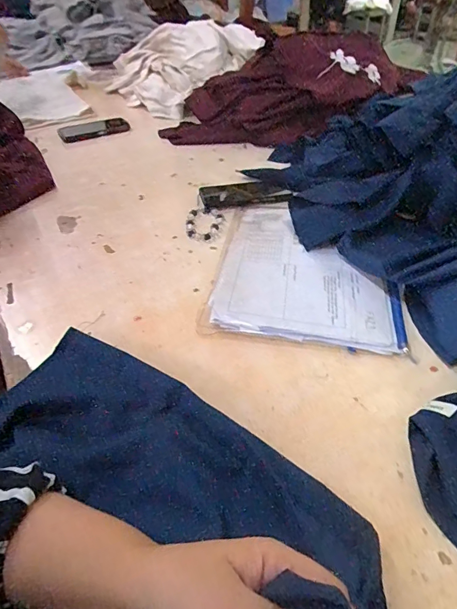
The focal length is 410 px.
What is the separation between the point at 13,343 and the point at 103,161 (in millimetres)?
553

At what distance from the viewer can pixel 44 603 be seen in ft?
0.815

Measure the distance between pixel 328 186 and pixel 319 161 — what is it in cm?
8.9

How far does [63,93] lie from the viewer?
50.37 inches

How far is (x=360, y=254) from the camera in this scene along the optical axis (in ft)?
1.873

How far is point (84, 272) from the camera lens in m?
0.603

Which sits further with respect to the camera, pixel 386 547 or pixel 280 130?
pixel 280 130

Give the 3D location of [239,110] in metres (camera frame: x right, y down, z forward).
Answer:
(0.025, -0.458, 0.957)

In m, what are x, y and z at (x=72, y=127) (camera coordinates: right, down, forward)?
(-0.402, -0.457, 1.044)

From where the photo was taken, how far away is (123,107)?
1195 mm

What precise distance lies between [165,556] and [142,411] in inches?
7.58

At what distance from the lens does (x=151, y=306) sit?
1.772ft

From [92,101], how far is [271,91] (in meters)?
0.624

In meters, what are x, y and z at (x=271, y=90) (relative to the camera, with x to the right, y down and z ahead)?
(0.106, -0.526, 0.998)

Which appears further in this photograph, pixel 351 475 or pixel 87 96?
pixel 87 96

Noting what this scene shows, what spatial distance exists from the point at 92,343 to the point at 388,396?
0.329m

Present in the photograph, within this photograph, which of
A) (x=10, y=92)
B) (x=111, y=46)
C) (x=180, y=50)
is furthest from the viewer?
(x=111, y=46)

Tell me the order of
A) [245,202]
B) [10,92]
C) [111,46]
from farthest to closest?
1. [111,46]
2. [10,92]
3. [245,202]

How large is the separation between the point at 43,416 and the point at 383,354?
366 mm

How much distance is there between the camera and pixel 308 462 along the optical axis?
374 millimetres

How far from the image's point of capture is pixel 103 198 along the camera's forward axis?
789 millimetres

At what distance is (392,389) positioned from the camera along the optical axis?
427 mm

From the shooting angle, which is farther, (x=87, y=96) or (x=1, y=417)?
(x=87, y=96)
